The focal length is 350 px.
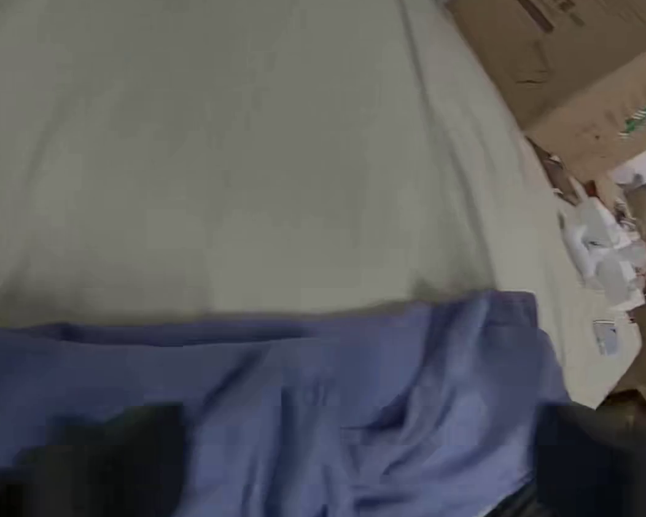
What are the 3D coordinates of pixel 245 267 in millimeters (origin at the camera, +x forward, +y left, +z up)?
(204, 46, -5)

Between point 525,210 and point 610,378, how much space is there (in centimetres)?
39.3

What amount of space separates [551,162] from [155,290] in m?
0.95

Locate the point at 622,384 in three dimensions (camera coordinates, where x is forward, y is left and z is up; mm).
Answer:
(910, -1090, -484)

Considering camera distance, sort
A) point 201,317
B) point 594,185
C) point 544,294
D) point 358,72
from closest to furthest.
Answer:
point 201,317
point 358,72
point 544,294
point 594,185

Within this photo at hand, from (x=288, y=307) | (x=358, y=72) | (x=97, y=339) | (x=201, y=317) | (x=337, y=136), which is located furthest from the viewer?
(x=358, y=72)

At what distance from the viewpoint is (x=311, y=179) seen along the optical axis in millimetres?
258

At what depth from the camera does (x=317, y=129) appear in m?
0.28

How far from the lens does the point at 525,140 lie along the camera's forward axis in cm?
67.9

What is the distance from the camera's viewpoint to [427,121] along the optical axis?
0.40m

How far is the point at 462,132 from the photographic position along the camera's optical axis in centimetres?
45.3

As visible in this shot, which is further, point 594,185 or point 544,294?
point 594,185

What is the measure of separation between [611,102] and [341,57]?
71.1 cm

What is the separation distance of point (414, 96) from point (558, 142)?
0.59m

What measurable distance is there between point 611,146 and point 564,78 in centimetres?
34.4

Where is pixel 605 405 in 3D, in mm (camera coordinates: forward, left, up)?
(940, -1040, -569)

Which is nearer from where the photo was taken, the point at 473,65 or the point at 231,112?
the point at 231,112

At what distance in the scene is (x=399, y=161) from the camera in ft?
1.08

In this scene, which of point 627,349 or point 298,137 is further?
point 627,349

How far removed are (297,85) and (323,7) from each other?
0.679 ft

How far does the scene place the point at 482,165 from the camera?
17.71 inches

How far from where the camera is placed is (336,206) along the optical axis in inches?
10.30

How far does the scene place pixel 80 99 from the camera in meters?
0.18
